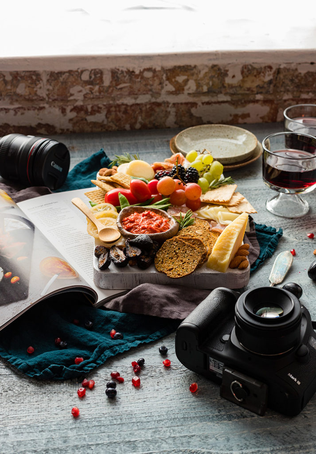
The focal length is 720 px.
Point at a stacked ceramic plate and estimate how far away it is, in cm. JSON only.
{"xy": [219, 143], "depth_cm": 140.0}
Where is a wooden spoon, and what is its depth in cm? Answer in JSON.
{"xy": [100, 228], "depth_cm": 104.9}
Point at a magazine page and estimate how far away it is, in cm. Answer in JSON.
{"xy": [68, 232], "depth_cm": 112.4}
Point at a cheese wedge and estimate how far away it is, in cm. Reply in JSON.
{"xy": [228, 244], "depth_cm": 99.4}
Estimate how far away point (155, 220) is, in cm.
106.2
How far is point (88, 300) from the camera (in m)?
0.998
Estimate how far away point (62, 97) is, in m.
1.493
